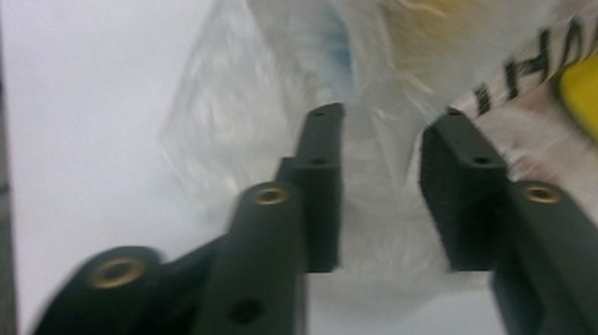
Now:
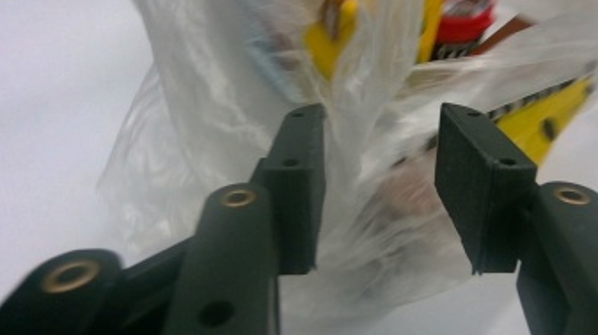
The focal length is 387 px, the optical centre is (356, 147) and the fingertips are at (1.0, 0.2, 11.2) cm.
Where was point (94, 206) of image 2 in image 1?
[157, 154]
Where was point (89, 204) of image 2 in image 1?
[151, 150]
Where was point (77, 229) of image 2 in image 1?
[138, 175]
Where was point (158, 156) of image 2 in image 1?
[224, 110]
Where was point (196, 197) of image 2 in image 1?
[262, 156]
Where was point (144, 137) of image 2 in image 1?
[209, 87]
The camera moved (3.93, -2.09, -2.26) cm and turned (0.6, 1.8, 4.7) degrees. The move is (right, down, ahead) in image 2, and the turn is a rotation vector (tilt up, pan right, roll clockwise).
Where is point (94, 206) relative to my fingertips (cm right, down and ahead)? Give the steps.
In image 1: (157, 154)
Lens distortion: small
Corrected for the turn = (157, 154) rotated by (-0.6, -1.8, -4.7) degrees = (143, 175)
Parallax in x = 143 - 94 = 49 px
Pixels from centre = 143 - 356 = -213 px
Depth = (focal length × move right - pixels from centre × move ahead) / parallax = (387 × 3.93 - (-213) × (-2.26)) / 49 = (1520.91 - 481.38) / 49 = 1039.53 / 49 = 21.2 cm
Right of the camera ≈ -14.5 cm
Down from the camera ≈ 3.3 cm
From the fingertips = (right, down, depth) - fingertips = (-14.5, 3.3, 21.2) - (1.0, 0.2, 11.2) = (-15.5, 3.1, 10.0) cm
Is that point where the fingertips would close? no
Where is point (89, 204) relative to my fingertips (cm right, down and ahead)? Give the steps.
In image 1: (151, 150)
Lens distortion: small
Corrected for the turn = (151, 150) rotated by (-0.6, -1.8, -4.7) degrees = (136, 172)
Parallax in x = 136 - 89 = 47 px
Pixels from centre = 136 - 356 = -220 px
Depth = (focal length × move right - pixels from centre × move ahead) / parallax = (387 × 3.93 - (-220) × (-2.26)) / 47 = (1520.91 - 497.2) / 47 = 1023.71 / 47 = 21.8 cm
Right of the camera ≈ -15.2 cm
Down from the camera ≈ 3.3 cm
From the fingertips = (right, down, depth) - fingertips = (-15.2, 3.3, 21.8) - (1.0, 0.2, 11.2) = (-16.2, 3.1, 10.6) cm
Is that point where the fingertips would close? no
